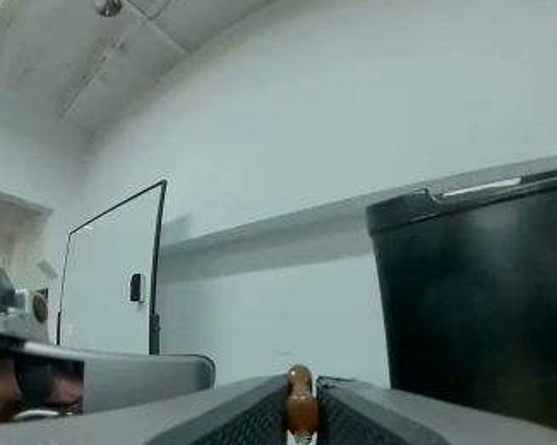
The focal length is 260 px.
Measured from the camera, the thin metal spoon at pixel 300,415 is 8 centimeters away.
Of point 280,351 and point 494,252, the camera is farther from point 280,351.
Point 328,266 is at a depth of 90 centimeters.
